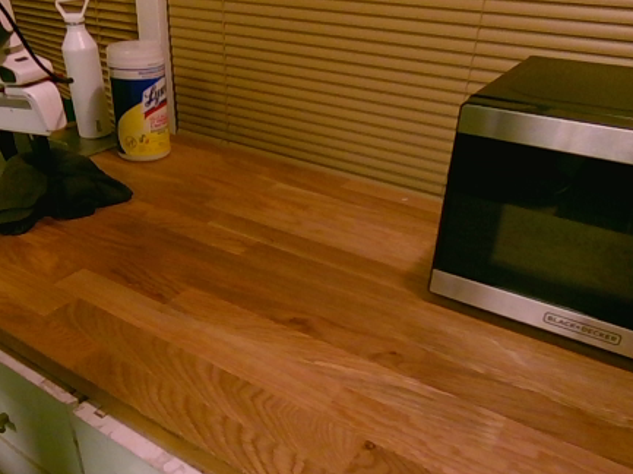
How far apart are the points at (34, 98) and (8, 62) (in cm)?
6.5
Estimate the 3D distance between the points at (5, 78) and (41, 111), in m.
0.066
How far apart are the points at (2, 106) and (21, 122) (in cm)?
4.2
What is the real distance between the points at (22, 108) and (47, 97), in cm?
4.8
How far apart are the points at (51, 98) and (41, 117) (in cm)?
3.3
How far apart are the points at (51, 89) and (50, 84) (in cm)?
1.0
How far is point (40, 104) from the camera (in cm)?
83.7
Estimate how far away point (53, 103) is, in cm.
85.5
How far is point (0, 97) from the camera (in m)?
0.880
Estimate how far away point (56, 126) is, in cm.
86.4
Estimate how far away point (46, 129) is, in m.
0.856
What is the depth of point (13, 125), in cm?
89.1
